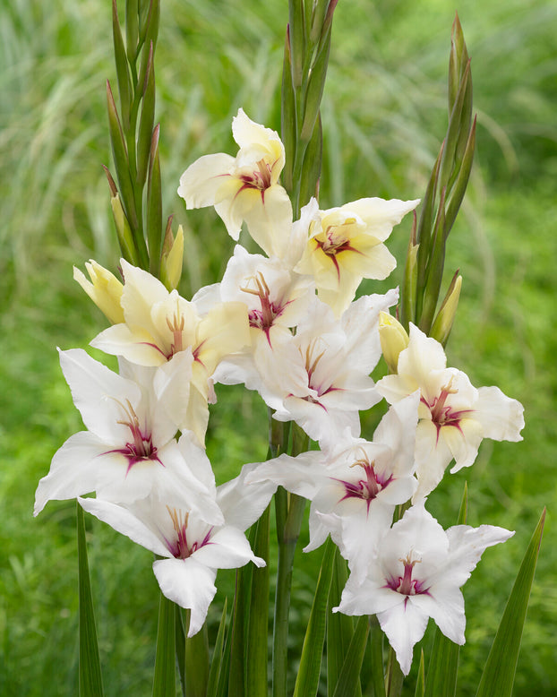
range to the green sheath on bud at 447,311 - 65.1 cm
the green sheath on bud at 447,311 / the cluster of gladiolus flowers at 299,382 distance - 10.0 cm
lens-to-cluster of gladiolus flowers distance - 60.5 cm
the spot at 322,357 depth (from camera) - 65.2 cm
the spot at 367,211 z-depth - 63.1 cm
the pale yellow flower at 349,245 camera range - 62.9 cm
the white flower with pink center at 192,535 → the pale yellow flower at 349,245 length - 17.9 cm
